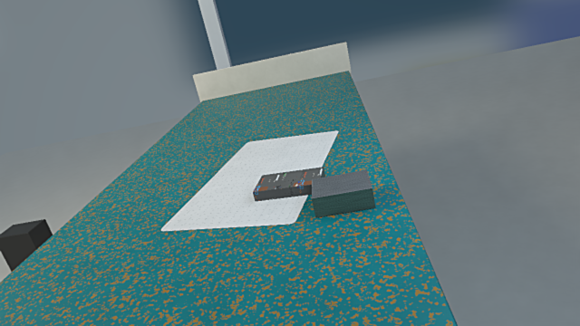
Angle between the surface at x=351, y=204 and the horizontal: 90 deg
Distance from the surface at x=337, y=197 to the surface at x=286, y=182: 160 millimeters
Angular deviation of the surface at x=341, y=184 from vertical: 90 deg
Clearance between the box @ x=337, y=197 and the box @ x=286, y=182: 13 millimeters
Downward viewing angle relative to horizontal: 20 deg
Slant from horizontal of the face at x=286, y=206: 0 deg
